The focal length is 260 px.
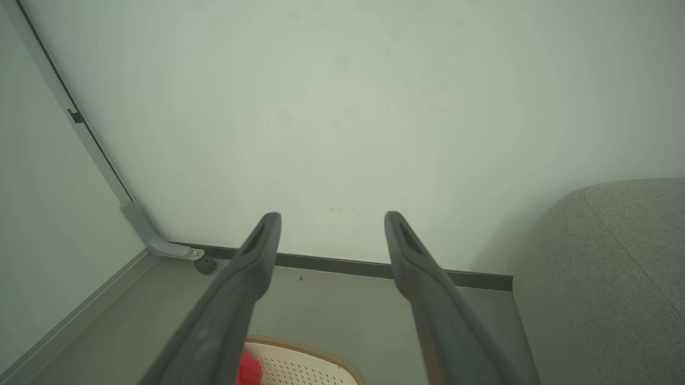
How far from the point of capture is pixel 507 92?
38.3cm

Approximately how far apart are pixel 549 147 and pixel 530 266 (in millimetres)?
191

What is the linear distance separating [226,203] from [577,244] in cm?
70.3

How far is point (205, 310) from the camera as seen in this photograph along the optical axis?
7.0cm

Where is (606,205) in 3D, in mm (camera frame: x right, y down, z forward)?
(324, -8, 312)

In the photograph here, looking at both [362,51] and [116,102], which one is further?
[116,102]

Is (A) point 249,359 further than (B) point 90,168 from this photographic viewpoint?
No

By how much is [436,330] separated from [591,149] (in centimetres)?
50.1

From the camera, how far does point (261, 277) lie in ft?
0.29

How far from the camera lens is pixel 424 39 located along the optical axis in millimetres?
375

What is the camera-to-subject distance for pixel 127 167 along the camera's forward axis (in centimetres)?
70.6

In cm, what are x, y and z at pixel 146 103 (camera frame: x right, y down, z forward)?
(-44.0, -24.3, 57.1)

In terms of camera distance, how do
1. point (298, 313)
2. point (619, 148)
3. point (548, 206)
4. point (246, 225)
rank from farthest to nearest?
point (246, 225), point (298, 313), point (548, 206), point (619, 148)

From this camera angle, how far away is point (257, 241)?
9.7 cm

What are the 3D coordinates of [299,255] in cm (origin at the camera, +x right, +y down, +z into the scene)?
(-12.1, 11.8, 72.1)

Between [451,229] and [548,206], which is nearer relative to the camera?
[548,206]

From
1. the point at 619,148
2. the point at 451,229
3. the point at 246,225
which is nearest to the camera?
the point at 619,148

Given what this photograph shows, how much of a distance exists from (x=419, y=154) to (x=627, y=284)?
323 mm

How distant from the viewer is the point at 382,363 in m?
0.51

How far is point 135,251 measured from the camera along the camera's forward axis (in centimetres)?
77.2

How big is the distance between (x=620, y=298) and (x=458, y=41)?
0.36 m

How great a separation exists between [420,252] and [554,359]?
0.38 metres

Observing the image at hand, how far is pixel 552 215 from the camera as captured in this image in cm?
38.3
